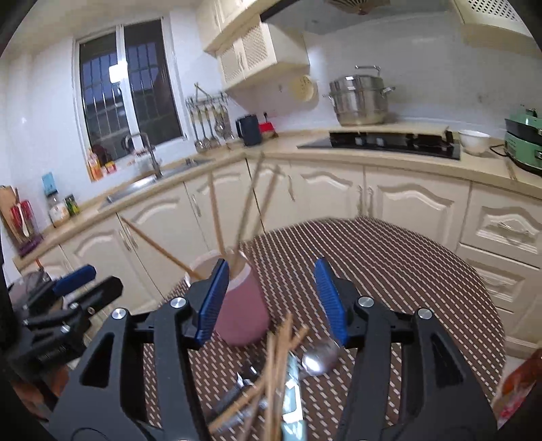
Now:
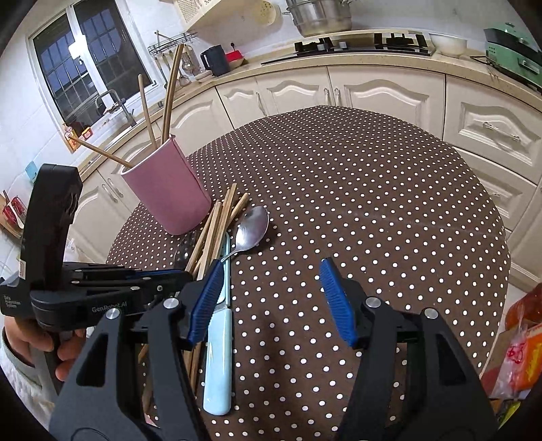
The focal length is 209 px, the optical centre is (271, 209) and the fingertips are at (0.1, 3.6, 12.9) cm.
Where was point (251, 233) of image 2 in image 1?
[323, 364]
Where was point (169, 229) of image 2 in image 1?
[225, 336]
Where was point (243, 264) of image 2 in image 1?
[313, 385]
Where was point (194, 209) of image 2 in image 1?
[256, 326]
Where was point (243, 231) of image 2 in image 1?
[314, 360]
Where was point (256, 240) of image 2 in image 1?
[326, 368]
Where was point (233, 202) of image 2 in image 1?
[291, 330]
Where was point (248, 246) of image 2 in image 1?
[320, 373]
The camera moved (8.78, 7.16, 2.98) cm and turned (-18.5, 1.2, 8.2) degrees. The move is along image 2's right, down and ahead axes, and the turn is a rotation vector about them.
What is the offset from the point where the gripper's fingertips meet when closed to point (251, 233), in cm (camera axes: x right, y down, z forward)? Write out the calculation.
Match in image 1: (323, 364)
Lens distortion: too large to triangulate
Depth by eye ≈ 19.8 cm
Right of the camera = (x - centre x) · depth / focal length = (251 - 271) · 19.8 / 209 = -1.9 cm
Down from the camera = (y - centre y) · depth / focal length = (233 - 209) · 19.8 / 209 = 2.3 cm
Offset = (right, down, depth) - fingertips = (-1.9, 2.3, 19.8) - (0.1, 3.6, 12.9) = (-2.0, -1.3, 6.9) cm
Would closing now pinch that exact spot? no
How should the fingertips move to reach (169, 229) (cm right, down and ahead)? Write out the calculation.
Match in image 1: (225, 336)
Lens distortion: too large to triangulate
Depth by eye ≈ 24.6 cm
Right of the camera ≈ -13.1 cm
Down from the camera ≈ 2.5 cm
Offset = (right, down, depth) - fingertips = (-13.1, 2.5, 24.6) - (0.1, 3.6, 12.9) = (-13.2, -1.1, 11.7) cm
Would closing now pinch that exact spot? no
